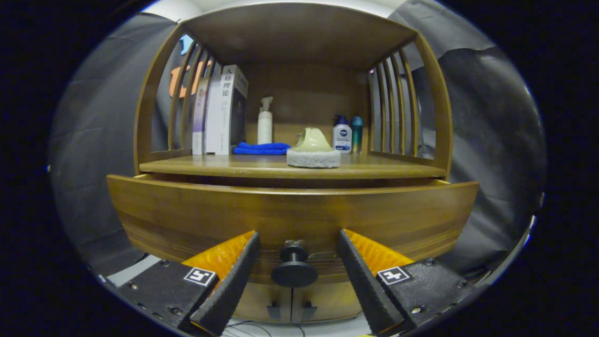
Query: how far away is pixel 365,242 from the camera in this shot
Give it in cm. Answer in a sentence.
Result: Pixel 365,242 lies at roughly 11 centimeters from the camera.
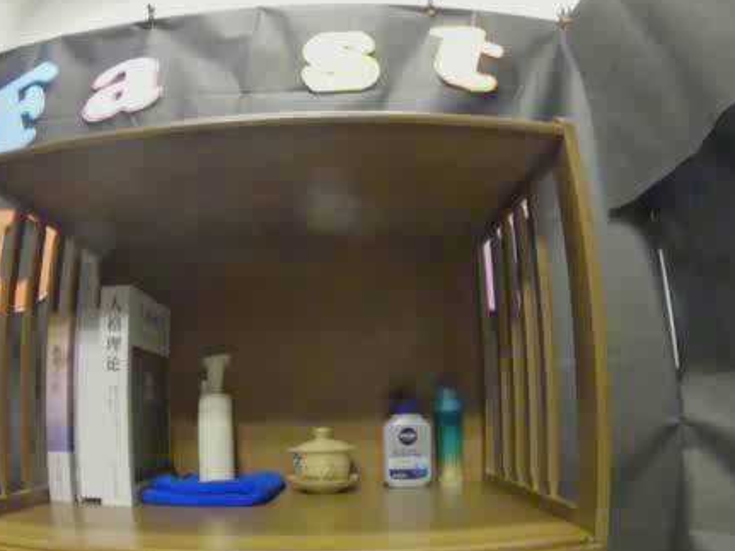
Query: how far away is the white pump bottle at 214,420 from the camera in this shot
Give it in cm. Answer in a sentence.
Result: The white pump bottle at 214,420 lies at roughly 64 centimeters from the camera.
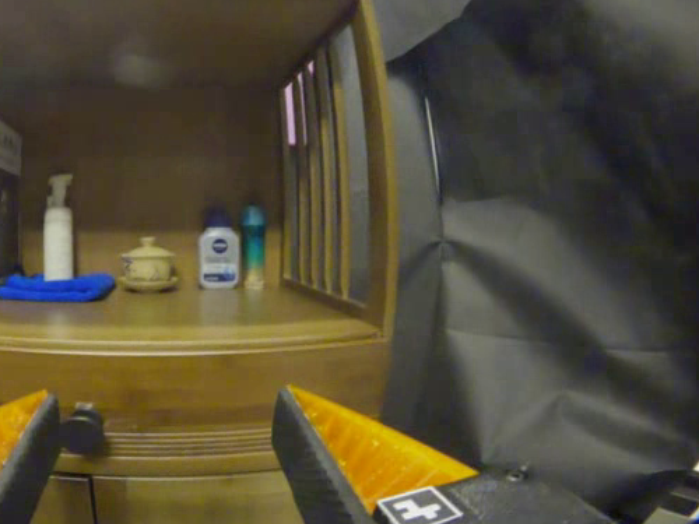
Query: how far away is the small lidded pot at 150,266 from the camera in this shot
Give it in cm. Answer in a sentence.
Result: The small lidded pot at 150,266 lies at roughly 57 centimeters from the camera.
